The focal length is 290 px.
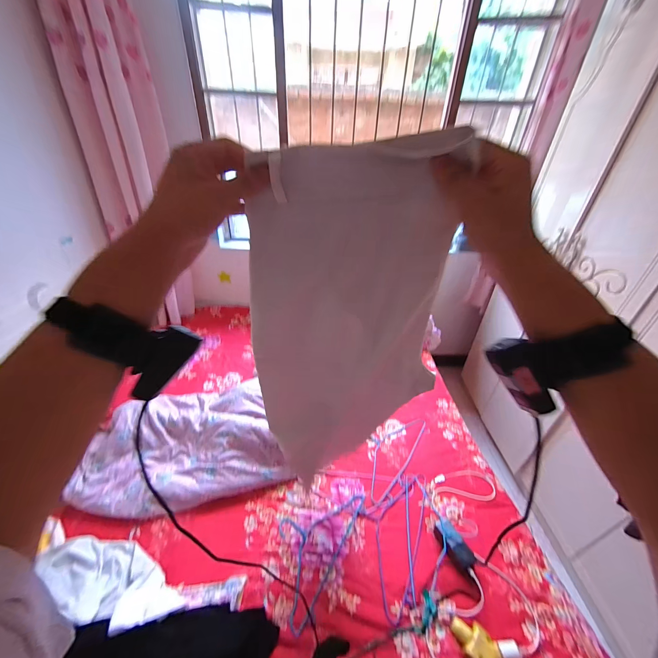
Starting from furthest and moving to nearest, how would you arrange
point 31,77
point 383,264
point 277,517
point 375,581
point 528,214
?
point 31,77 → point 277,517 → point 375,581 → point 383,264 → point 528,214

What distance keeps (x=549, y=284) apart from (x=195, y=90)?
180.4 cm

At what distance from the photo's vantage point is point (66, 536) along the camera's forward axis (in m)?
0.845

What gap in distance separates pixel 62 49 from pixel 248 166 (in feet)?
5.625

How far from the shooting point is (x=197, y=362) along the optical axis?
155.0 cm

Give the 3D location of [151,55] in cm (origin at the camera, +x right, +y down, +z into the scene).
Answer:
(-80.2, -123.6, 129.9)

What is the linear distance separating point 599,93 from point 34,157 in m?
2.704

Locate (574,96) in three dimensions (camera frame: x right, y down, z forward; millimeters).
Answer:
(1046, -990, 1226)

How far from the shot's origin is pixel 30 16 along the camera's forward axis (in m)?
1.120

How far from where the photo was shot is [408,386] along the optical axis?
528 millimetres

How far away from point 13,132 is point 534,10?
2326mm

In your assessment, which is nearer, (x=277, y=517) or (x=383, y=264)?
(x=383, y=264)

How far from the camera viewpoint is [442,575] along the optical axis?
2.681 ft

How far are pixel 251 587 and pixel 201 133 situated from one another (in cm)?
187.7

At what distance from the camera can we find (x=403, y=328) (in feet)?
1.373

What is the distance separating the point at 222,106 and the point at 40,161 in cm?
88.5

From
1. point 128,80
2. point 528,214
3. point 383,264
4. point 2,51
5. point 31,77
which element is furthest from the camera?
point 128,80

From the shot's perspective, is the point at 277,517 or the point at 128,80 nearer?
the point at 277,517

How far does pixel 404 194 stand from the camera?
0.295 m

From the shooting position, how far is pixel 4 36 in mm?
1043

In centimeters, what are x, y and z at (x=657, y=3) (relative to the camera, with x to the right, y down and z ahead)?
(139.3, -137.9, 121.7)

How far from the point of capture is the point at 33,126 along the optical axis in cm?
119.0
